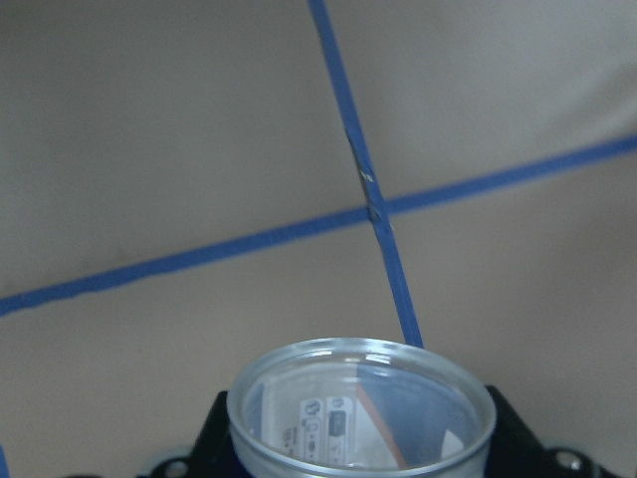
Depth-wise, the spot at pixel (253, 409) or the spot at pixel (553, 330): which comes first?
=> The spot at pixel (253, 409).
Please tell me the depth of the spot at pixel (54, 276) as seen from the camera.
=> 0.255 metres.
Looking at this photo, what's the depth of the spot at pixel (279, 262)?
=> 0.267 metres.
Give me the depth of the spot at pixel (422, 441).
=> 0.179 metres.
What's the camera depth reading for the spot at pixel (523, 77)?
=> 0.287 metres.
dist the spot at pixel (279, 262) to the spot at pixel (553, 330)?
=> 0.172 metres.
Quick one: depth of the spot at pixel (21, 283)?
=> 0.253 metres.
